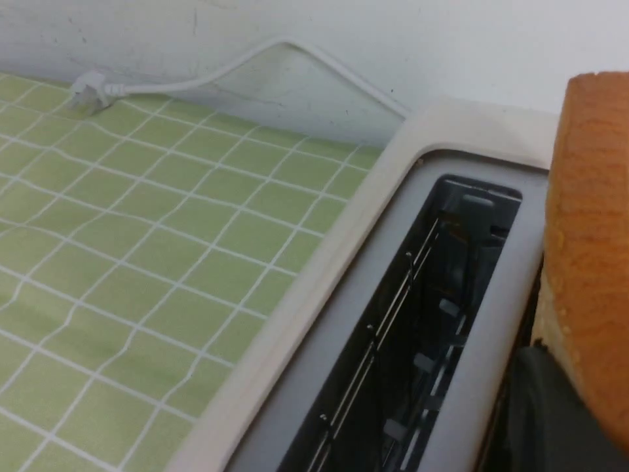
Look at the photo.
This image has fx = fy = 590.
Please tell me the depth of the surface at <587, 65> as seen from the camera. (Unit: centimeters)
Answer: Around 41.8 centimeters.
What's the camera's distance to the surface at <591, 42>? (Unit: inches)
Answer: Around 16.0 inches.
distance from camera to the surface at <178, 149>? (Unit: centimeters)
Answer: Around 54.0 centimeters.
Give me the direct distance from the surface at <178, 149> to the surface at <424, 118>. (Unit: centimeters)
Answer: Around 33.4 centimeters.
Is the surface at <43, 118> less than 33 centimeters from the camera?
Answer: Nope.
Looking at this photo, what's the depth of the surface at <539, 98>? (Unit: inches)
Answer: Around 17.7 inches.
